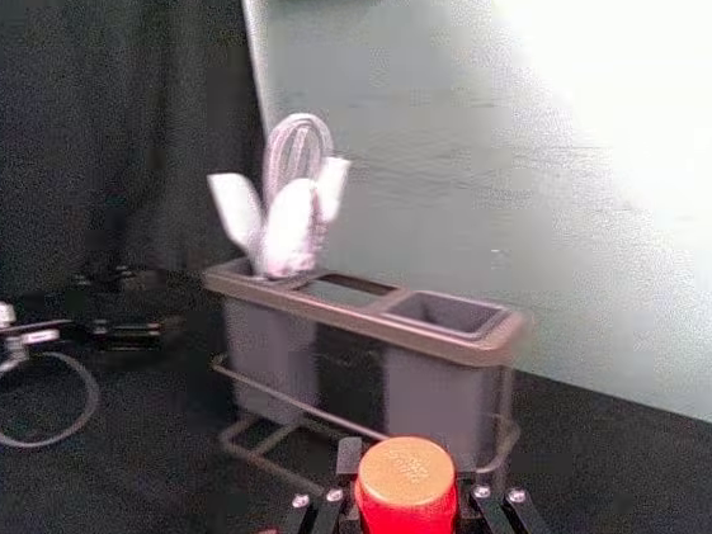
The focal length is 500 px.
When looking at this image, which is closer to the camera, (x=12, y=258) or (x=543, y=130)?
(x=543, y=130)

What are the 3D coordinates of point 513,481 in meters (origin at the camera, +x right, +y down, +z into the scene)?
(0.127, 0.173, 0.396)

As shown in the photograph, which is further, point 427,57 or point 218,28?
point 218,28

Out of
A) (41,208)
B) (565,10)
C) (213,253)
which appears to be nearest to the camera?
(565,10)

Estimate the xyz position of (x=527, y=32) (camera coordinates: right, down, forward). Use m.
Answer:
(0.249, -0.341, 0.717)

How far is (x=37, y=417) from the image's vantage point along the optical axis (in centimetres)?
47.7

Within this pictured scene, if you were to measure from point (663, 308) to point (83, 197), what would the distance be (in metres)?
0.936

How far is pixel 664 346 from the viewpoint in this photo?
0.732 metres

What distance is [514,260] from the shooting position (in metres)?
0.827

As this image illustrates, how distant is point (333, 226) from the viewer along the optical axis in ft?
3.368

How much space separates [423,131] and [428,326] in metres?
0.635

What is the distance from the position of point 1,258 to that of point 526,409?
79.6 cm

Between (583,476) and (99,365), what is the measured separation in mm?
510

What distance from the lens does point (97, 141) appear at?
2.764ft

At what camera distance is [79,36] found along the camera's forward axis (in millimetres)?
789

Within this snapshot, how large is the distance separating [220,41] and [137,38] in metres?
0.141

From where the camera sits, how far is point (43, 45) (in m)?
0.759

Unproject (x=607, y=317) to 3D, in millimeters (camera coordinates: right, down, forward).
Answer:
(393, 79, 767)

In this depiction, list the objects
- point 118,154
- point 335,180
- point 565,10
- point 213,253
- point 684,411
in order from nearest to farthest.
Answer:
1. point 335,180
2. point 565,10
3. point 684,411
4. point 118,154
5. point 213,253

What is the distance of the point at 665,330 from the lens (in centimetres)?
72.4

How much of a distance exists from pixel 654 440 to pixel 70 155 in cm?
88.8

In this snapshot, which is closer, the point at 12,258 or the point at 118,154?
the point at 12,258

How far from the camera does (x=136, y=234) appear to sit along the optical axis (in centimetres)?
93.5
